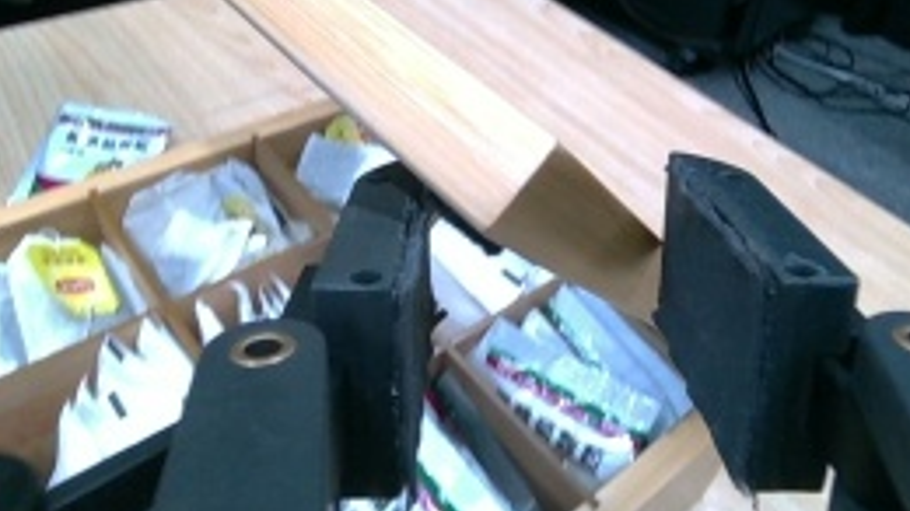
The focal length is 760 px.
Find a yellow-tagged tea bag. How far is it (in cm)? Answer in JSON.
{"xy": [68, 260], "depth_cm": 27.9}
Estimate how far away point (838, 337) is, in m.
0.072
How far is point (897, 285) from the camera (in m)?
0.423
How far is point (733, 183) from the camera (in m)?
0.093
